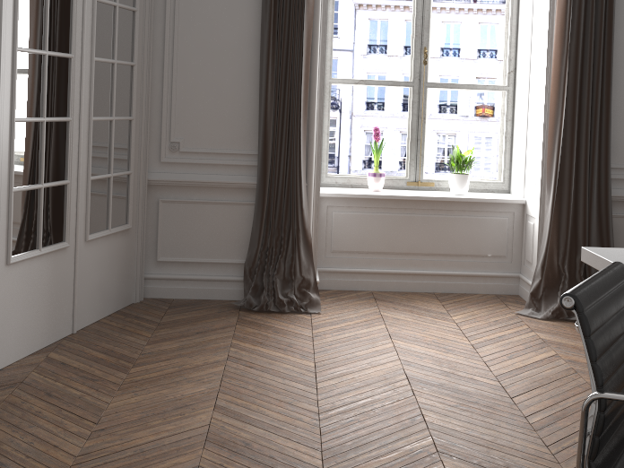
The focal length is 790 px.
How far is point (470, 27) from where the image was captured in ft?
27.9

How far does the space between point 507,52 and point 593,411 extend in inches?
183

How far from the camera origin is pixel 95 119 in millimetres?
4435

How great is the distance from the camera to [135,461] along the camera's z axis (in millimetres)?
2996

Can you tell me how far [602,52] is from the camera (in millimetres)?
4999

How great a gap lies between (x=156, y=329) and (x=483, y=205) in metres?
2.45

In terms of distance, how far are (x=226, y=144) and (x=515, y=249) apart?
220 centimetres

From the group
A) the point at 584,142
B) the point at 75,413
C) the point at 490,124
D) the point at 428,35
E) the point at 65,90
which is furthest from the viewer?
the point at 490,124

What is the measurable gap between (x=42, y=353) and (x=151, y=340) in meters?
0.56

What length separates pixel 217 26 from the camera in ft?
16.6

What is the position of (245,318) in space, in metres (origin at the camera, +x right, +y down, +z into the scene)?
(-0.40, 0.50, 4.89)

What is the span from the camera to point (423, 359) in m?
4.24

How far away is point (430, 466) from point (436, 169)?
19.8 ft

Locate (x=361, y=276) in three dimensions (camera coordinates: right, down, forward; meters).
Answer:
(0.35, 0.30, 5.69)

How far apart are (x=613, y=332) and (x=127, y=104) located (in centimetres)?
364

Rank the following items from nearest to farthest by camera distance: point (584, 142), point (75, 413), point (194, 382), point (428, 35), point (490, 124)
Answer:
point (75, 413) → point (194, 382) → point (584, 142) → point (428, 35) → point (490, 124)

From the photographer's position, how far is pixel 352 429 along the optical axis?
10.9ft

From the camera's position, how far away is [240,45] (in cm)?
508

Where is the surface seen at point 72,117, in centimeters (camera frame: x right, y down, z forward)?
(-127, -62, 421)

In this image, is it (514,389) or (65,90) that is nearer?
(514,389)

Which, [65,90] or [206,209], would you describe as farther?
[206,209]

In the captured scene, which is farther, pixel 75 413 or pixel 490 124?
pixel 490 124

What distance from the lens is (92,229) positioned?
15.0 ft
